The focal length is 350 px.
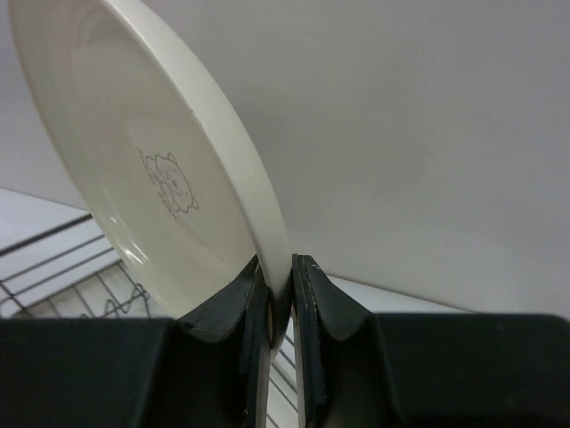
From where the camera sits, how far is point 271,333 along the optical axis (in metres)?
0.113

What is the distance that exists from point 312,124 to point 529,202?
0.987 ft

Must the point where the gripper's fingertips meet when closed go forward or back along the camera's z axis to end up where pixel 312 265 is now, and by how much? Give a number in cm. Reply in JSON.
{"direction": "back", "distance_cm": 2.6}

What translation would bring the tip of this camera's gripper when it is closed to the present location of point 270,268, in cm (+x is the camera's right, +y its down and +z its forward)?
(-0.4, -0.3, -4.0)

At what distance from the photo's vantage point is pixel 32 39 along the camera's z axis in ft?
0.555

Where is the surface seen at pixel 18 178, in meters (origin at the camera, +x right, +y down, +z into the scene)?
(-0.422, -0.054, 0.556)

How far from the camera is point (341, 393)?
0.053m

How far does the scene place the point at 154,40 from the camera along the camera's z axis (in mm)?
92

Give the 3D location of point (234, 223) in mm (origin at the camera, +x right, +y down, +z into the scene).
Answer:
(-22, 5, 161)

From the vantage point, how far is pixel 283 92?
40.7 centimetres

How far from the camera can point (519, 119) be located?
383 millimetres

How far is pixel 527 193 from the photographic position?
44.2 cm

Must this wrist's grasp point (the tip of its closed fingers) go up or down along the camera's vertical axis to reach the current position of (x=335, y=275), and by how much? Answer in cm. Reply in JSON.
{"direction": "down", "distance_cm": 9.2}

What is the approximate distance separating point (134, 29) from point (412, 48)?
0.337m

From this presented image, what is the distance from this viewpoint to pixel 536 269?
529 mm

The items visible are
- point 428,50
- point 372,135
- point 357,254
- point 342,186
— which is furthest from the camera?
point 357,254

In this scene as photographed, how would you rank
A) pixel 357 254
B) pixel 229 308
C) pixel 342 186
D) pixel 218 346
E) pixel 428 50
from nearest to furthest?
pixel 218 346 < pixel 229 308 < pixel 428 50 < pixel 342 186 < pixel 357 254

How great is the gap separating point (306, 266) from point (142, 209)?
0.139 meters

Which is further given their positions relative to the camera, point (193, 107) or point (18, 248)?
point (18, 248)

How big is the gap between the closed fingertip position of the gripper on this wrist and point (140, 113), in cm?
9.9

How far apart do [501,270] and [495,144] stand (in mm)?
241

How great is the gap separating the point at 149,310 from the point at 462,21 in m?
0.505

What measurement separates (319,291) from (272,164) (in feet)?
1.287

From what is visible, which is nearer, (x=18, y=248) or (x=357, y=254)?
(x=18, y=248)

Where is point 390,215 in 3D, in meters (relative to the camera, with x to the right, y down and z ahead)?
(0.158, 0.004, 0.509)

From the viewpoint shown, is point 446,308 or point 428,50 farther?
point 446,308

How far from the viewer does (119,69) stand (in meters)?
0.157
